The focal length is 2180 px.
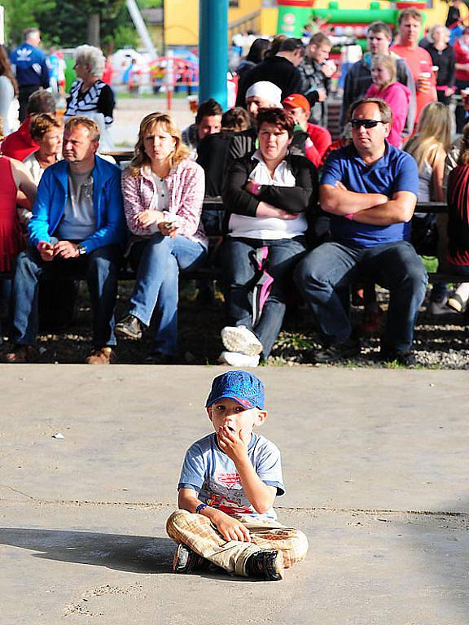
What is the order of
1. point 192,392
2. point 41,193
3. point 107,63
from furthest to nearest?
point 107,63
point 41,193
point 192,392

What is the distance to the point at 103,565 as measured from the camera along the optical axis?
727 cm

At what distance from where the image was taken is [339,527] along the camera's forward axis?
317 inches

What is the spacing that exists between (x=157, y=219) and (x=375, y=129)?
1.49 meters

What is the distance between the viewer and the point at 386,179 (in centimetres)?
1383

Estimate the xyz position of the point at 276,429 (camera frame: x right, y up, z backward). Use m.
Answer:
(0.20, -0.56, -10.45)

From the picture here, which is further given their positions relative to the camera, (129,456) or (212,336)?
(212,336)

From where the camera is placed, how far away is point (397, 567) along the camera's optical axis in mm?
7262

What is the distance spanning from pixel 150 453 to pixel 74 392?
204 centimetres

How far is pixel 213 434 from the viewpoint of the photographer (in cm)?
736

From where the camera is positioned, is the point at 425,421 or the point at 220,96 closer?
the point at 425,421

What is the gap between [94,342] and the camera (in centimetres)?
1384

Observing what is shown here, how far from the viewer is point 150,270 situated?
13406 millimetres

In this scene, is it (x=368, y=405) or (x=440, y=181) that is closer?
(x=368, y=405)

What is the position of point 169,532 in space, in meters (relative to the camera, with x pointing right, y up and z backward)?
(-0.21, -0.71, -7.05)

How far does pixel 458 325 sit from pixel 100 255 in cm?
334

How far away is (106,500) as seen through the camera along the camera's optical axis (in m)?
8.61

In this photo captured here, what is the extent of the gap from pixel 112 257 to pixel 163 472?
15.5 feet

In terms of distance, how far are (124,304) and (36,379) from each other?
506 centimetres

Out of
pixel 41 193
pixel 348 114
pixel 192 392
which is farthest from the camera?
pixel 348 114

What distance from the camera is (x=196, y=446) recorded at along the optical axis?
7320 mm

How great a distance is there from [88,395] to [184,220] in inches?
101

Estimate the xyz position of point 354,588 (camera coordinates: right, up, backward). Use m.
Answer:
(0.38, -0.87, -6.88)
